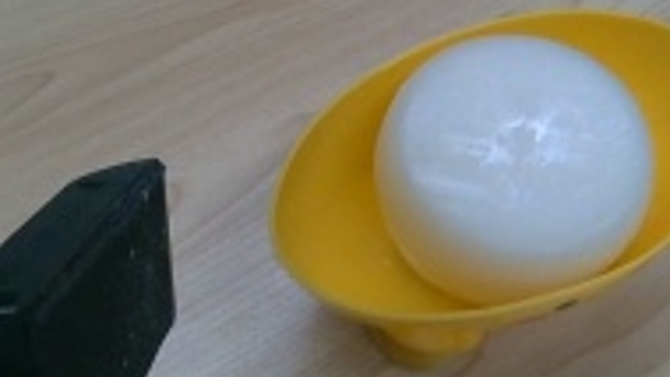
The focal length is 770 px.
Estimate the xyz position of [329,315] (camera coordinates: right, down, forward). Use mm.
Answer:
(-1, 36, 221)

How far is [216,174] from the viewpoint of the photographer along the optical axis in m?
0.244

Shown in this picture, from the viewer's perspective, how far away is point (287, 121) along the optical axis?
9.99 inches

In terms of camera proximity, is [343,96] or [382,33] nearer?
[343,96]

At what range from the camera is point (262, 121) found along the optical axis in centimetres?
25.4

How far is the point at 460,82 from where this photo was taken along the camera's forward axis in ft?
0.599

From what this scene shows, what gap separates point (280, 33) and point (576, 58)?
11.9 centimetres

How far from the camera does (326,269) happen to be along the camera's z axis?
18.1cm

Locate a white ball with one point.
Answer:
(513,167)

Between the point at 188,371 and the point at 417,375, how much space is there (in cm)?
6.3

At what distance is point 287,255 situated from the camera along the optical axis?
172 millimetres

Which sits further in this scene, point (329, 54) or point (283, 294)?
point (329, 54)

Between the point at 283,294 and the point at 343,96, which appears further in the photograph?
the point at 283,294

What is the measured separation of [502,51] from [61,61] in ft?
0.515

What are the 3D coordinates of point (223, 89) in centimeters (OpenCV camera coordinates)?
(-3.7, -3.4, 26.0)

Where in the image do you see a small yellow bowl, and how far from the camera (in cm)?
(333,206), 19.2 cm

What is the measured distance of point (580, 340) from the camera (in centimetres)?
21.7

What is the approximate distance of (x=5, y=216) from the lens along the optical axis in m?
0.237

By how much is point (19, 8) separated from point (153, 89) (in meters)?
0.064
